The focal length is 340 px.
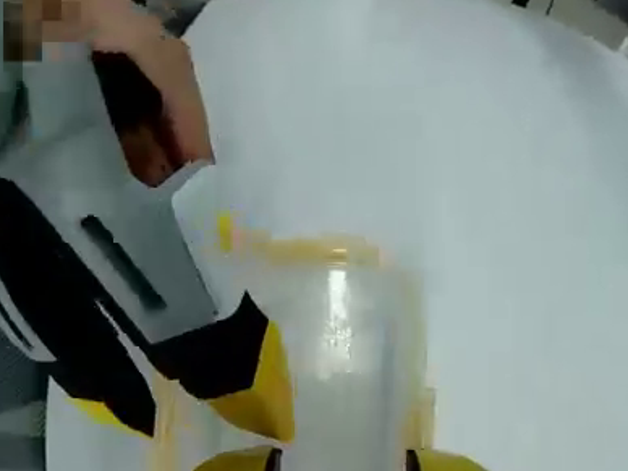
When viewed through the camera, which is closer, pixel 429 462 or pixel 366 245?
pixel 429 462

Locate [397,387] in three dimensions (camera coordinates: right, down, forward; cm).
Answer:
(5.0, 9.0, 18.7)

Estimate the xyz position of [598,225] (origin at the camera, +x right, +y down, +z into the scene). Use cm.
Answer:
(25.4, -2.3, 23.4)

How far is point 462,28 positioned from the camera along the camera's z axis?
36.1 cm

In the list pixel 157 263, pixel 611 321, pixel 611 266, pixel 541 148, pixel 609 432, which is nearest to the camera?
pixel 157 263

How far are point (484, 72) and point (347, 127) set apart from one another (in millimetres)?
190

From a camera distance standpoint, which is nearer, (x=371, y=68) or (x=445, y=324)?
(x=445, y=324)

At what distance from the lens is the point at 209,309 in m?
0.065

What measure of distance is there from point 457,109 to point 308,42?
17.3cm

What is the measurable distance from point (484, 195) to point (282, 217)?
156 millimetres

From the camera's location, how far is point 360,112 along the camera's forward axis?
28.1 centimetres

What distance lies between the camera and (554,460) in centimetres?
15.4

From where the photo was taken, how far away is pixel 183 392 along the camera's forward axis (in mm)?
191

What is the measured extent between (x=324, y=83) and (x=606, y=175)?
0.301m

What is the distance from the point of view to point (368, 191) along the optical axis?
24.6cm

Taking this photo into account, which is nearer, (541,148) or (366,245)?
(366,245)

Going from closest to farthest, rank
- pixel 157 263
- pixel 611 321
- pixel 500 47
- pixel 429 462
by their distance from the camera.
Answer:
pixel 157 263, pixel 429 462, pixel 611 321, pixel 500 47

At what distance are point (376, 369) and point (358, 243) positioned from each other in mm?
84

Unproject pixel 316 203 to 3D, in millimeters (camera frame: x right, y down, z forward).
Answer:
(2, -23, 244)

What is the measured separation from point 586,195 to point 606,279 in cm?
8.4

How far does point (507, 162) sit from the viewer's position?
0.853 feet

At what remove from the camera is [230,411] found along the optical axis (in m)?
0.083

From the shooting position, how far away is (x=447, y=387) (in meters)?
0.185
